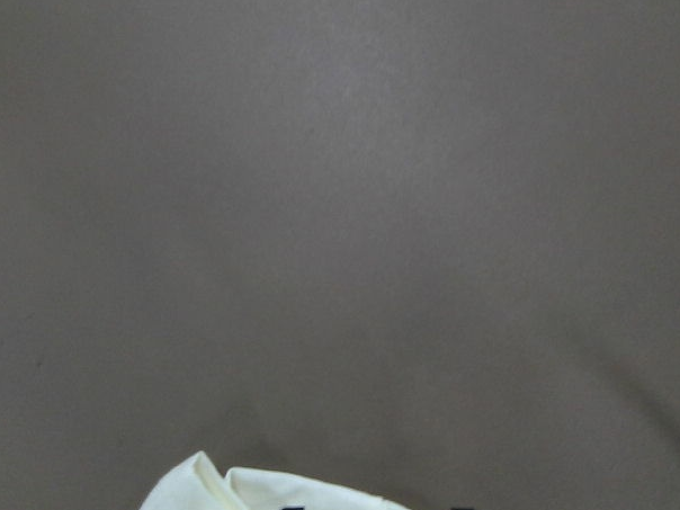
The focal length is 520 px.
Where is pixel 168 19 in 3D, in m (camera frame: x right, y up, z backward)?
(-0.081, 0.111, -0.244)

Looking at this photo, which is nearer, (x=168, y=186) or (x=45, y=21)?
(x=168, y=186)

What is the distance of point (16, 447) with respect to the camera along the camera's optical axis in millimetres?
219

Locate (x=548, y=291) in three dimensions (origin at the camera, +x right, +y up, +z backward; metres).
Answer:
(0.078, -0.014, -0.196)

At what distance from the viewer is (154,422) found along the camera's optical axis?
0.692 ft

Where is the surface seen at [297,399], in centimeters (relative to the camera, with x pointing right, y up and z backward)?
(-1.6, -5.6, -20.3)

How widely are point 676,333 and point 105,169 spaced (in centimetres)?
24.1

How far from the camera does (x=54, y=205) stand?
0.236 meters

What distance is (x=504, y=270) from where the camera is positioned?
0.200m

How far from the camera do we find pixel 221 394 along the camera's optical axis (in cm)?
20.8

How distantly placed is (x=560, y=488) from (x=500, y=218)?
0.099m

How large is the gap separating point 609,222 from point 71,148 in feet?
0.765

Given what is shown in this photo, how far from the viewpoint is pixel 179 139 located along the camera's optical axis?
0.761ft

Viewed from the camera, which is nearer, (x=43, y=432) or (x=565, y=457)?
(x=565, y=457)

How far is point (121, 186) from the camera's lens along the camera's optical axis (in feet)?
0.763

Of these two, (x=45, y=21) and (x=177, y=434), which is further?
(x=45, y=21)

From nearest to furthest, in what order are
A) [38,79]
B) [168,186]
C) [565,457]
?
[565,457] < [168,186] < [38,79]

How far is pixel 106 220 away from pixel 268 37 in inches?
4.30

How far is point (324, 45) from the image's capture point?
229 mm

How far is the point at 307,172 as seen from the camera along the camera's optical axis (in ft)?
0.720

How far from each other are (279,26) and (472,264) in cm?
13.6

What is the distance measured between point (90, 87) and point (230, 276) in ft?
0.384

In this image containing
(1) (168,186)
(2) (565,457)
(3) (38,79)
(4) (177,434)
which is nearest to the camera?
(2) (565,457)
